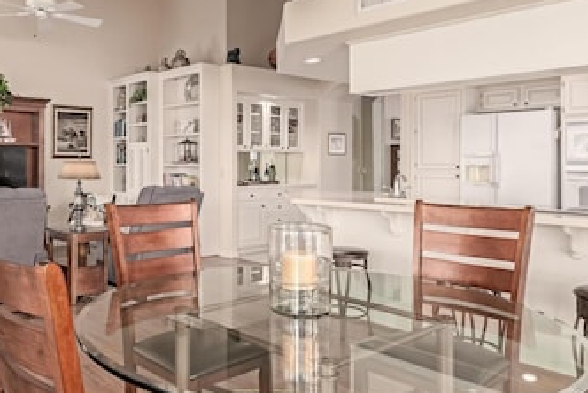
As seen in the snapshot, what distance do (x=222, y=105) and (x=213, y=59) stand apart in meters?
0.77

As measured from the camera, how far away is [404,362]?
1.55 metres

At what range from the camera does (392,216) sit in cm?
411

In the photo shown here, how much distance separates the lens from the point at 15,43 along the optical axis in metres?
6.72

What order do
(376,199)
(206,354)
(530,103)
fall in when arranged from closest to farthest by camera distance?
(206,354), (376,199), (530,103)

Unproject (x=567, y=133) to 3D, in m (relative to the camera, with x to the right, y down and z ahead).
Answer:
(2.33, -0.57, 5.59)

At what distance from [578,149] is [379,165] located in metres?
3.72

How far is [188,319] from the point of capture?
6.01 feet

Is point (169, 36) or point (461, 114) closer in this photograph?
point (461, 114)

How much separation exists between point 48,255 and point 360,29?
129 inches

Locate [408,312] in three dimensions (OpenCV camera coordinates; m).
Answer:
(0.36, 0.37, 2.03)

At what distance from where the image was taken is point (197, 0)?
7469mm

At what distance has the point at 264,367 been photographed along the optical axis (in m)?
1.43

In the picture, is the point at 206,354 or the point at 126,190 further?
the point at 126,190

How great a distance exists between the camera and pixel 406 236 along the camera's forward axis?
413 centimetres

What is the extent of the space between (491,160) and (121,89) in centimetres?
467

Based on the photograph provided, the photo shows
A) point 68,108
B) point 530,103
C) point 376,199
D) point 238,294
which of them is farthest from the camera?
point 68,108

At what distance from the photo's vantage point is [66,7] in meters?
5.05

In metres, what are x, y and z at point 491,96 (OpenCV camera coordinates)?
(1.89, -1.00, 6.11)

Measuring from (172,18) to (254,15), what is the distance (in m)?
1.30

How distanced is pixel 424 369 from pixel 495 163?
4.71 meters

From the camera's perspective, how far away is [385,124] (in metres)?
9.06

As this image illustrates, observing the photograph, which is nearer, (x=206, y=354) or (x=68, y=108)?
(x=206, y=354)
